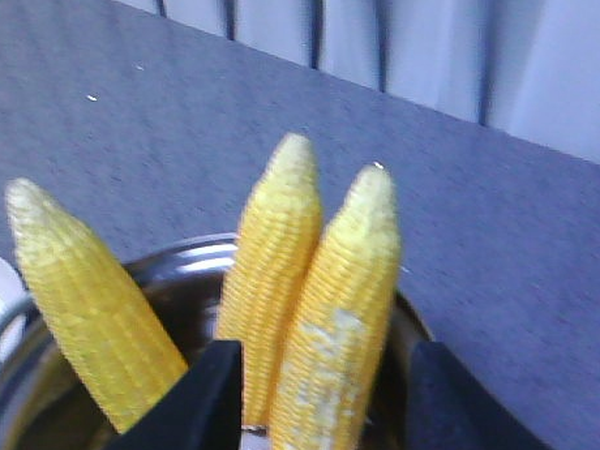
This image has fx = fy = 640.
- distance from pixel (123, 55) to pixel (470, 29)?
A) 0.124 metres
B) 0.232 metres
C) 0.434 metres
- C
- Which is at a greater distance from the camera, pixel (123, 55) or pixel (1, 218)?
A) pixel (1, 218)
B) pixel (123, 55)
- B
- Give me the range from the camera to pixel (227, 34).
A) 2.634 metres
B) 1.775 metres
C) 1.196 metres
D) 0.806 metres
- D
